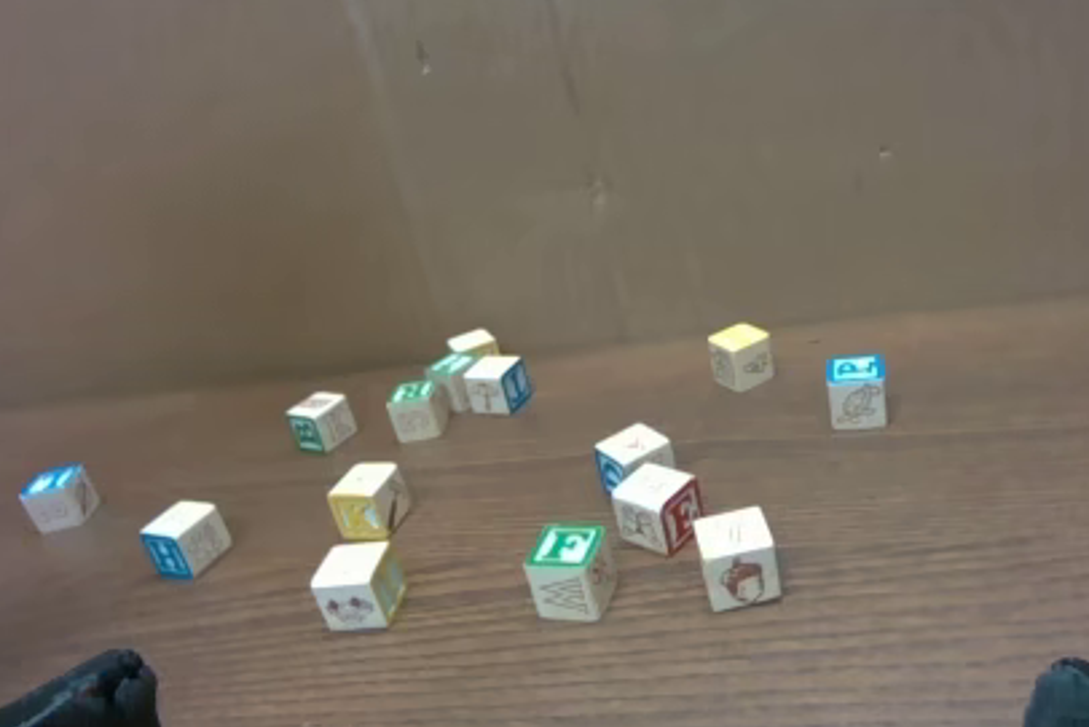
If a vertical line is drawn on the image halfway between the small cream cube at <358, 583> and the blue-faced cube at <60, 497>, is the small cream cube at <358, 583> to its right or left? Right
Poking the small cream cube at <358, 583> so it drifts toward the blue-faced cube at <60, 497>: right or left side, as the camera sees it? Right
